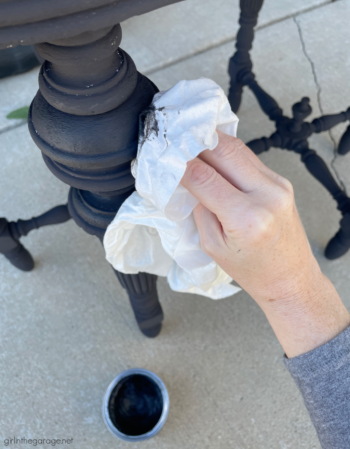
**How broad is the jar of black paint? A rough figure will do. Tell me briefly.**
Edge to edge, the jar of black paint spans 75 millimeters.

